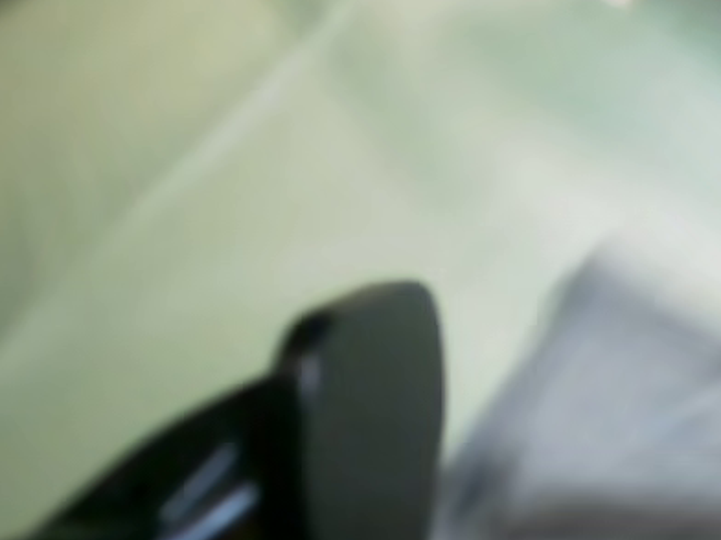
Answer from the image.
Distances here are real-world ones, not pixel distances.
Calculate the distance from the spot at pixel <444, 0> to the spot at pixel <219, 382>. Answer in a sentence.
From the spot at pixel <444, 0> to the spot at pixel <219, 382> it is 22.7 cm.

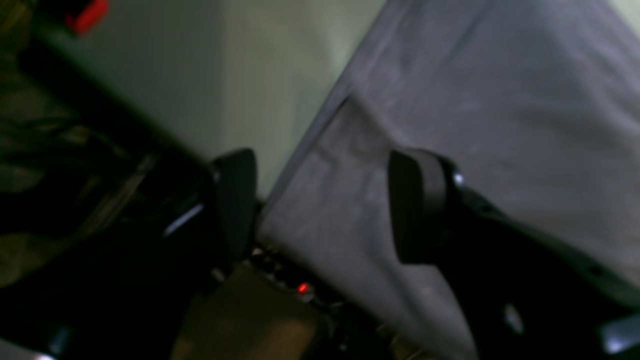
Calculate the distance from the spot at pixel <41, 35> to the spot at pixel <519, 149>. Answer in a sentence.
From the spot at pixel <41, 35> to the spot at pixel <519, 149> it is 36.7 cm.

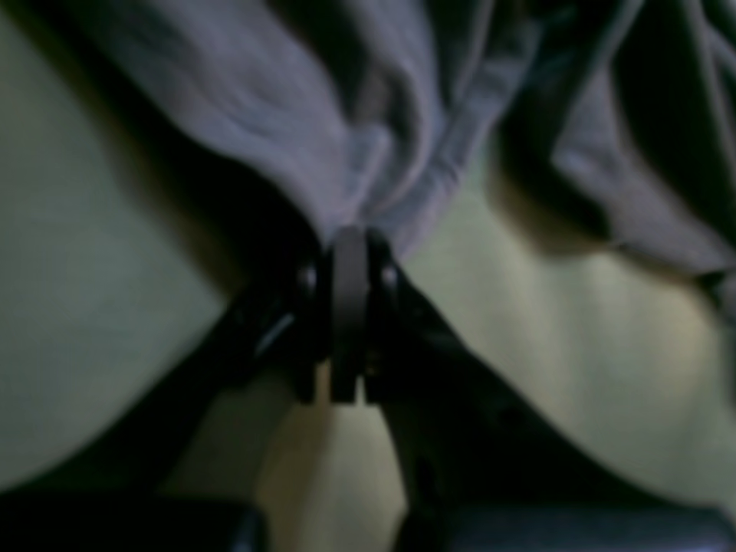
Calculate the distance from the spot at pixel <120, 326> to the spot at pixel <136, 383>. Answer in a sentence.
From the spot at pixel <120, 326> to the spot at pixel <136, 383> it is 1.5 cm.

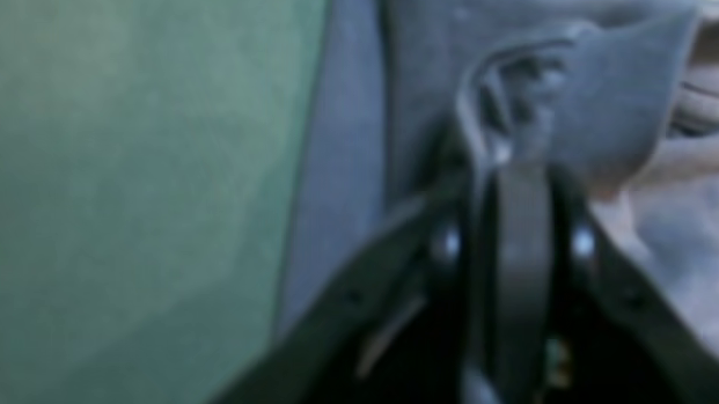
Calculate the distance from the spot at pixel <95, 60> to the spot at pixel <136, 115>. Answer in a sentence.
From the spot at pixel <95, 60> to the spot at pixel <136, 115> it is 1.0 cm.

